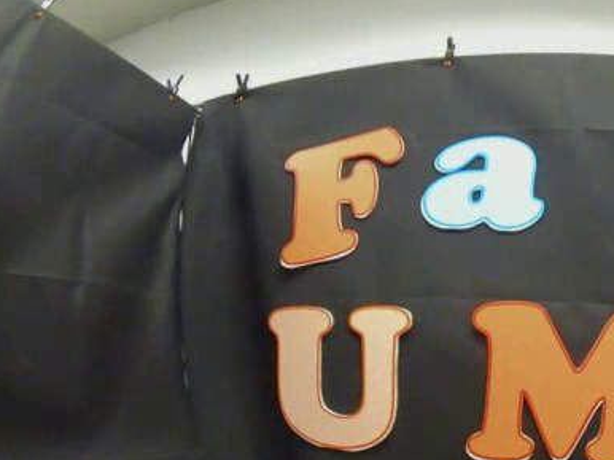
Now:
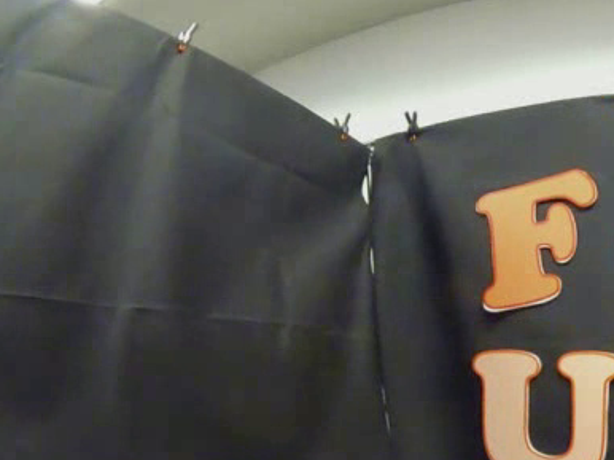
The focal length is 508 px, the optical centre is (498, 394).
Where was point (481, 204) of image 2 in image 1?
[290, 161]
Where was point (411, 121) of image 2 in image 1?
[241, 83]
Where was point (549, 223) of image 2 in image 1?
[353, 179]
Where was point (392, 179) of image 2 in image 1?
[212, 138]
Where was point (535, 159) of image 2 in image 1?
[352, 119]
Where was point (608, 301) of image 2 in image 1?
[404, 256]
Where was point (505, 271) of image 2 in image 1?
[304, 227]
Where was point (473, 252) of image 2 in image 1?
[277, 209]
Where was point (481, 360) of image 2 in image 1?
[276, 317]
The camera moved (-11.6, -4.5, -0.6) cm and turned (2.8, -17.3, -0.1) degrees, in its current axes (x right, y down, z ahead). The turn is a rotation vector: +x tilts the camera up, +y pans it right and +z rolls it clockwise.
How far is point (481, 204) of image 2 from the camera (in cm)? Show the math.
Match in image 1: (290, 161)
Lens distortion: too large to triangulate
Estimated depth ≈ 108.4 cm
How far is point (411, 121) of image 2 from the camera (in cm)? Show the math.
Match in image 1: (241, 83)
Lens distortion: too large to triangulate
Estimated depth ≈ 116.2 cm
